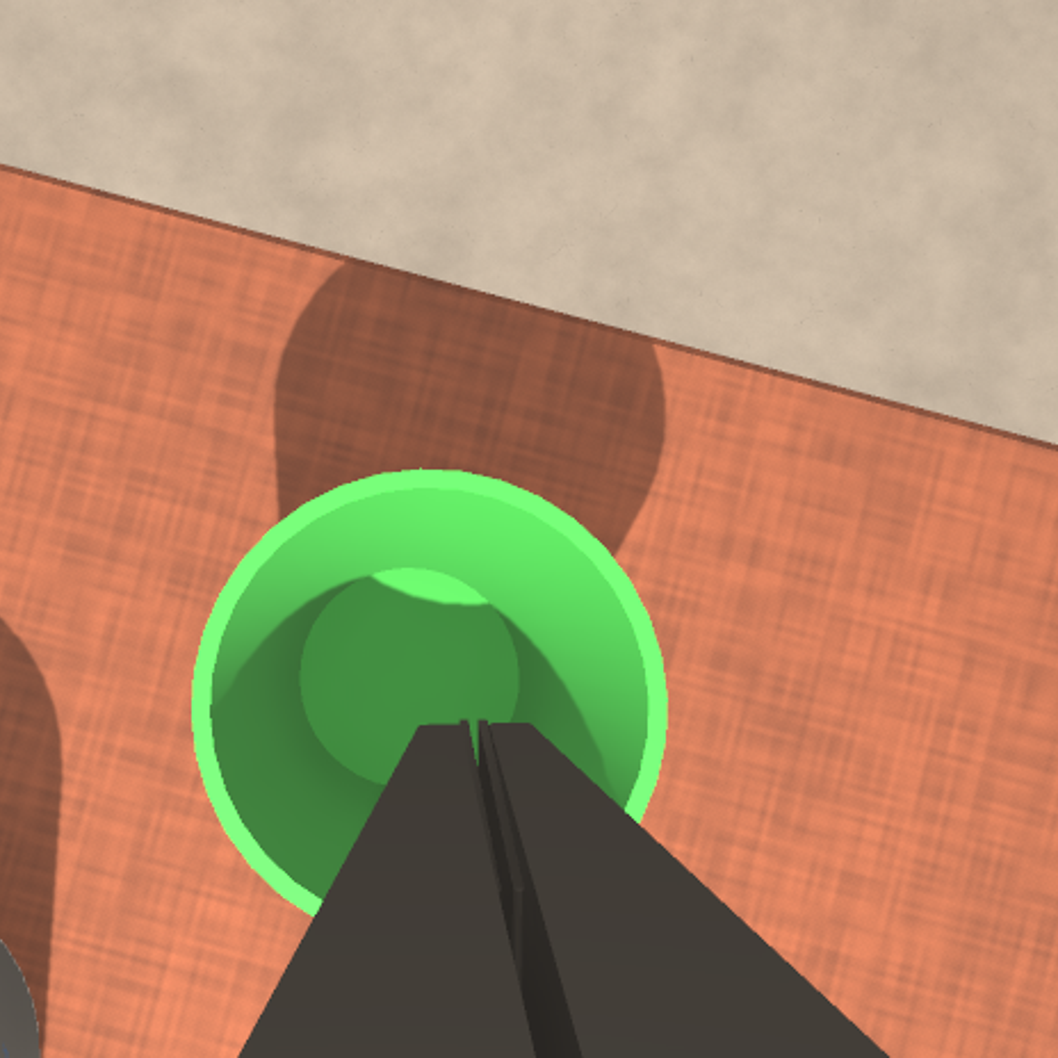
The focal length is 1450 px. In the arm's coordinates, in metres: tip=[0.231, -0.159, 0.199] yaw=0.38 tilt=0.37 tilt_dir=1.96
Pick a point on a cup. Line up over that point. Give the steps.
Cup: at (407, 648)
Going straight down, the gripper lands at: (398, 669)
Error right in the picture ≈ 0.001 m
Error up in the picture ≈ 0.004 m
Picture right, in the arm's axes = (cos(yaw), sin(yaw)) = (cos(0.38), sin(0.38)) = (0.929, 0.371)
Picture up, in the arm's axes = (-sin(yaw), cos(yaw)) = (-0.371, 0.929)
Move = error right × picture right + error up × picture up = 0.001 × (0.929, 0.371) + 0.004 × (-0.371, 0.929) = (-0.001, 0.004) m
New position = tip + move = (0.231, -0.159) + (-0.001, 0.004) = (0.230, -0.155) m
Distance to move = √((-0.001)² + 0.004²) = 0.004 m
Lined up before moving (within 0.02 m)? 0.004 < 0.02, so yes
